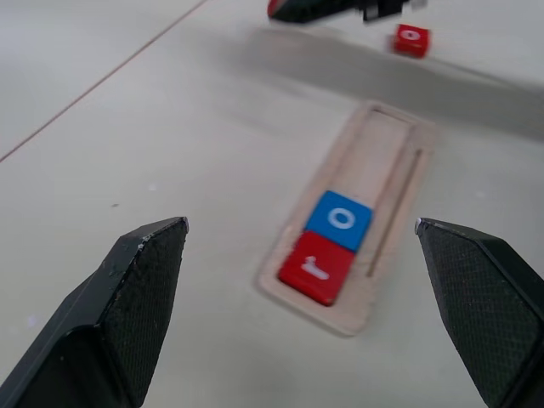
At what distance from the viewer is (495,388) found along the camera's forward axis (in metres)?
0.068

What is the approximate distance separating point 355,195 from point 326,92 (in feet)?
0.321

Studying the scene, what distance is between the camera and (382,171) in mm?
218

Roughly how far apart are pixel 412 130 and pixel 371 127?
29mm

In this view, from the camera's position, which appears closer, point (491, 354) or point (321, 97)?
point (491, 354)

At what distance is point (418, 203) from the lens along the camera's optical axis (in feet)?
0.684

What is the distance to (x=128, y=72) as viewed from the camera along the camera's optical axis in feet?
0.856

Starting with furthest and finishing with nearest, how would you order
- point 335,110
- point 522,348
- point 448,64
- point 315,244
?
point 448,64
point 335,110
point 315,244
point 522,348

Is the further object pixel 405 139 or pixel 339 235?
pixel 405 139

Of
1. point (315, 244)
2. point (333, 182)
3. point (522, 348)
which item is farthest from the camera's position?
point (333, 182)

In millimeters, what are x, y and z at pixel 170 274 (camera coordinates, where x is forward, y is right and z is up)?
(86, -26, -18)

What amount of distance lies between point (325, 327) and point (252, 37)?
0.813 ft

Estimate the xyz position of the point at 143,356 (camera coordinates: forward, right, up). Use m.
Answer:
(0.070, -0.027, -0.032)

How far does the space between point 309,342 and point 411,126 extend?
170mm

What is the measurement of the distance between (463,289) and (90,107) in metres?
0.255

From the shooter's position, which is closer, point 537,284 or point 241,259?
point 537,284

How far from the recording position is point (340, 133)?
9.28 inches

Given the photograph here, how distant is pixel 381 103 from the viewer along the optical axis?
0.254 metres

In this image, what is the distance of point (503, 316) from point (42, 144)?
0.257 m

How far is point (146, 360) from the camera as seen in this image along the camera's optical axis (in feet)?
0.234

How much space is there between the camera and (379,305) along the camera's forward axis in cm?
17.3

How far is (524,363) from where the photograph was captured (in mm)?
60

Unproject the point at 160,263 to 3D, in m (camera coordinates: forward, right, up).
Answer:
(0.080, -0.027, -0.014)
